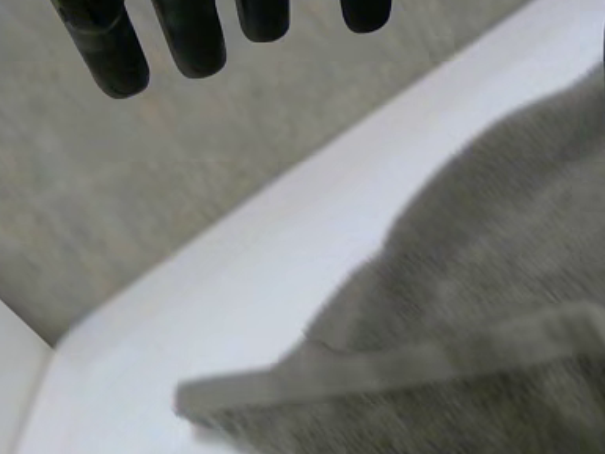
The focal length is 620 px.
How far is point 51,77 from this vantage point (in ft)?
2.172

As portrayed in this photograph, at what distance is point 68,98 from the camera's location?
2.199 feet

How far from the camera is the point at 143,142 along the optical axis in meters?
0.696

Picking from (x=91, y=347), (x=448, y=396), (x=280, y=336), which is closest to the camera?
(x=448, y=396)

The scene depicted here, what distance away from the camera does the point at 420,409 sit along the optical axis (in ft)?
0.810

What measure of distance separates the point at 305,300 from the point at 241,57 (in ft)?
1.122

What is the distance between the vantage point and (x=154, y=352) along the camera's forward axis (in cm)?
53.2

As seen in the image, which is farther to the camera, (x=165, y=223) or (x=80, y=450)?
(x=165, y=223)

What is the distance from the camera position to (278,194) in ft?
2.250

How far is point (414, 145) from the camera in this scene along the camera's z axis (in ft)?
1.893

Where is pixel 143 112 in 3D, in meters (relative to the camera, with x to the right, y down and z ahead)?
(-0.167, -0.122, 0.687)

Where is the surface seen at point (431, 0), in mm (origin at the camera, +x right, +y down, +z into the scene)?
(150, -263, 709)

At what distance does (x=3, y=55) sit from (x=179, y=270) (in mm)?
271

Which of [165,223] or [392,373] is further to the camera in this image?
[165,223]

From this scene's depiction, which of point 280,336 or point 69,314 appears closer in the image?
point 280,336

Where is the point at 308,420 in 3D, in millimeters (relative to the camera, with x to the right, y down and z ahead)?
(3, 87, 278)

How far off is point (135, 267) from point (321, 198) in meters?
0.256

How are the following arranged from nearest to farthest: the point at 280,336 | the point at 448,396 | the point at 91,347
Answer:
the point at 448,396 < the point at 280,336 < the point at 91,347

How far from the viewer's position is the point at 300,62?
702 millimetres

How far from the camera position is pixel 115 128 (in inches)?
27.03

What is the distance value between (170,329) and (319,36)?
36.0cm

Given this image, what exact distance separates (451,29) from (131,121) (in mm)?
380
